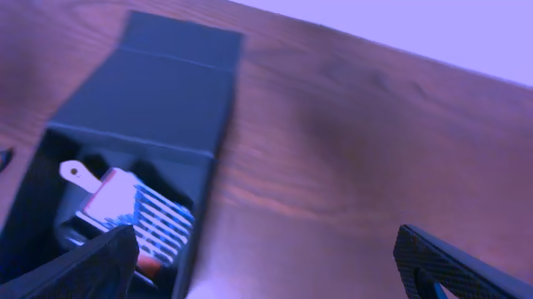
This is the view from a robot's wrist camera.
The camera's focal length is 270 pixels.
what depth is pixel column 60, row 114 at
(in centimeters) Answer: 32.5
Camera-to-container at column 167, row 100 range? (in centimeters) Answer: 38.0
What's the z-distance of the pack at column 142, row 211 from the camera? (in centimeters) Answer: 35.1
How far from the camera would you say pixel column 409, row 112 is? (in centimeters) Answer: 46.9
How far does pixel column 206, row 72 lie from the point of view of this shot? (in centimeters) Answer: 43.9
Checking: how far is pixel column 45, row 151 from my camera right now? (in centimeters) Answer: 32.2
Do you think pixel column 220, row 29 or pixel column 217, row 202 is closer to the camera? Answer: pixel column 217, row 202
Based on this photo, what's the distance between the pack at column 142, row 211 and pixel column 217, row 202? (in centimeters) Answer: 10.0
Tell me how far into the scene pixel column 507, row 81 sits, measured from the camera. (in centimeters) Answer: 51.1
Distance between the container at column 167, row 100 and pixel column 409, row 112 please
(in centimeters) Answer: 40.1
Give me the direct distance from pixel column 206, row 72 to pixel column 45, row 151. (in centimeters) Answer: 24.4
